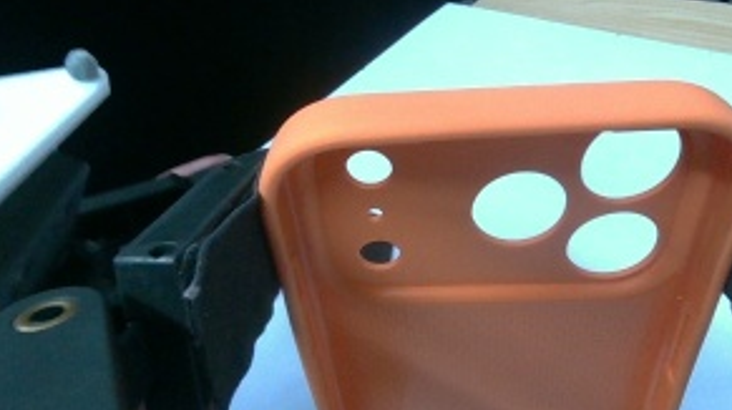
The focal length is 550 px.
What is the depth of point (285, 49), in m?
1.110
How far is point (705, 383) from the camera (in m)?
0.237
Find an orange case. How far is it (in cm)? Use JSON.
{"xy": [481, 348], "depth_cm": 10.0}
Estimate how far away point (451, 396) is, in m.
0.110
